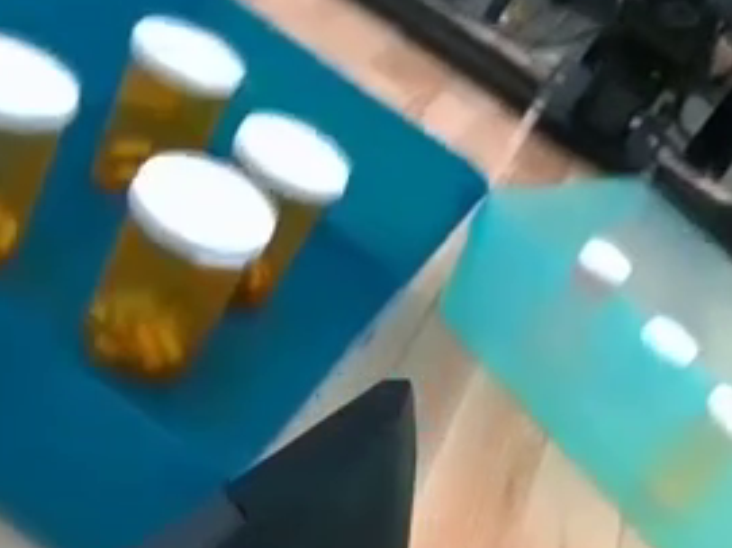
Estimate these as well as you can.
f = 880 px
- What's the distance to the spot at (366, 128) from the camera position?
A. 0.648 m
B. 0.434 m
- B
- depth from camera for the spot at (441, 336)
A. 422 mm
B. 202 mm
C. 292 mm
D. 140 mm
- A
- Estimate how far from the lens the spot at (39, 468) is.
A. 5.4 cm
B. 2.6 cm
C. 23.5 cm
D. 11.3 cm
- C
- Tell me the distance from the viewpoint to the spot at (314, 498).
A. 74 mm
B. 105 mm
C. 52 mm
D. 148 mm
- A
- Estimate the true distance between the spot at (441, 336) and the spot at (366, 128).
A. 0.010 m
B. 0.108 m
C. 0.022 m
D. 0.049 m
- B
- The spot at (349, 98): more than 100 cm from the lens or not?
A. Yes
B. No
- B
